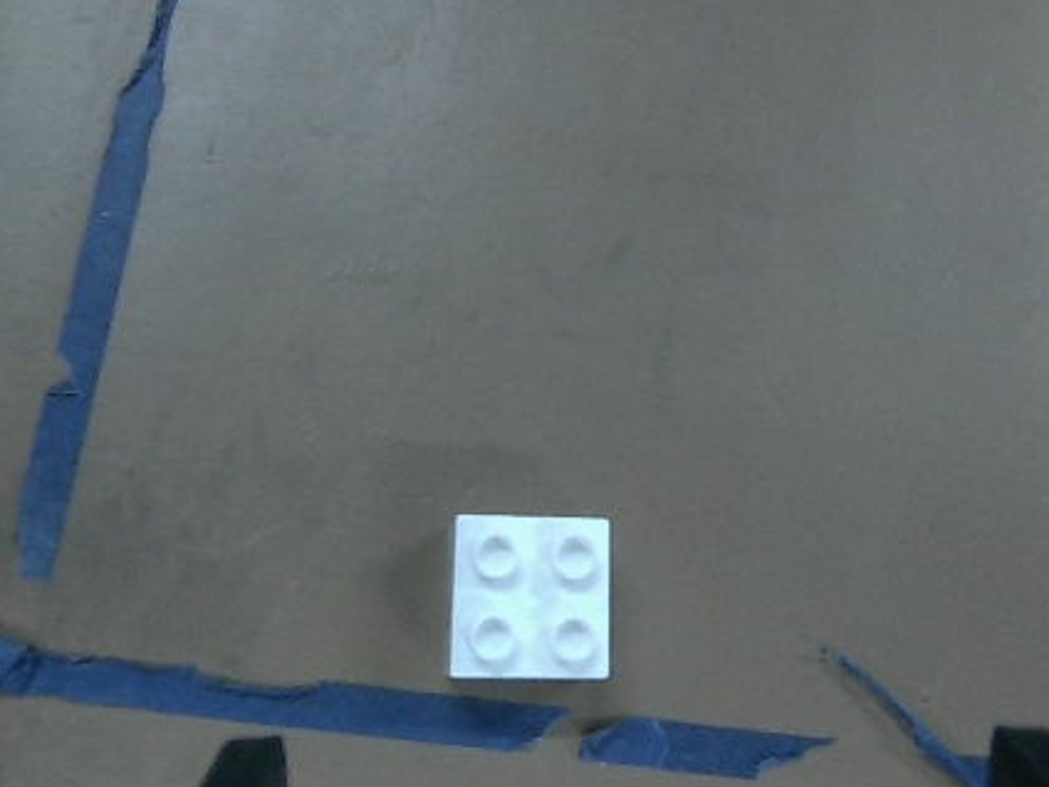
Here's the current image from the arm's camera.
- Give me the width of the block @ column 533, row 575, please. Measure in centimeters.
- 3.1cm.
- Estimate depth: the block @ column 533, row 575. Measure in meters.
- 0.231m.
